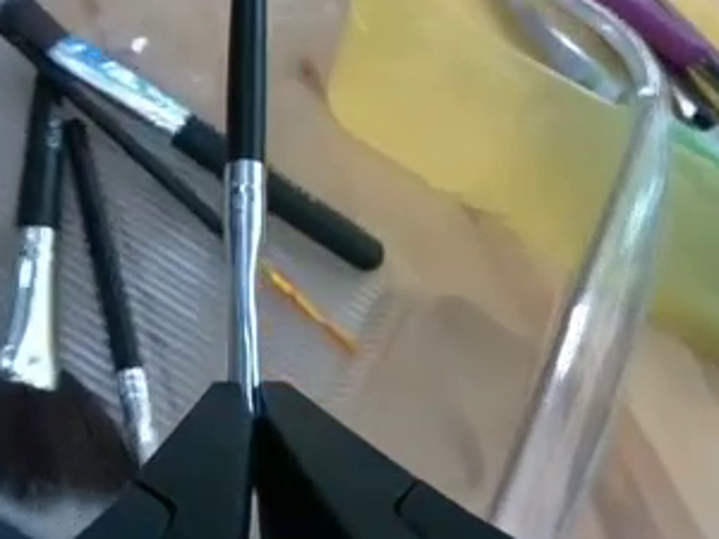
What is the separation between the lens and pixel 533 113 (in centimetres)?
24.2

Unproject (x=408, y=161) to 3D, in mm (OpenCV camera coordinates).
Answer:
(15, -37, 277)

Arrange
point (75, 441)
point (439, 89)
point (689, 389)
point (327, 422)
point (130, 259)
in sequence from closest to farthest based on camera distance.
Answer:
point (327, 422), point (75, 441), point (130, 259), point (439, 89), point (689, 389)

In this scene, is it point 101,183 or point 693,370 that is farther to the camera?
point 693,370

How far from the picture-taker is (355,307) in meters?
0.247

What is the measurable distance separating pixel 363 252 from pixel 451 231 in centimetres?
3.7

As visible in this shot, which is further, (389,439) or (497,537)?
(389,439)

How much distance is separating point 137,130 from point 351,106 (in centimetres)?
7.3

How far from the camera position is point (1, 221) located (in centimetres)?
21.6

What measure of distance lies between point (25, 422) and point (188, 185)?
91 mm

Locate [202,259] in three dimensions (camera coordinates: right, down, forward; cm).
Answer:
(-4.8, -0.3, 23.4)

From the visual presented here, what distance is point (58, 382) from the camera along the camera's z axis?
20.1 cm

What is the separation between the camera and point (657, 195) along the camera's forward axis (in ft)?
0.762

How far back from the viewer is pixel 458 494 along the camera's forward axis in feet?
0.757

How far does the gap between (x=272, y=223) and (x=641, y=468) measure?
13.5cm

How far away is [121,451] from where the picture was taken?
19.9cm

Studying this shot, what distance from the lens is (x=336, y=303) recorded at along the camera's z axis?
0.803 ft
